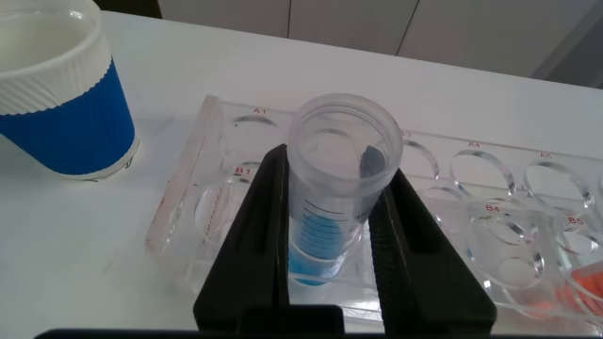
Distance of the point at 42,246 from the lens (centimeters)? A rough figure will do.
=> Roughly 17 centimeters from the viewpoint.
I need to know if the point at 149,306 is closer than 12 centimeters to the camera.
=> No.
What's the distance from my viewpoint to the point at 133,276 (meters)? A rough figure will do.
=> Maybe 0.17 meters.
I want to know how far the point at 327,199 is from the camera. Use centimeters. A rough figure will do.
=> Around 9 centimeters.
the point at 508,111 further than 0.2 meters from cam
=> Yes.
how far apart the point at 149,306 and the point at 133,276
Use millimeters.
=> They're about 20 millimeters apart.
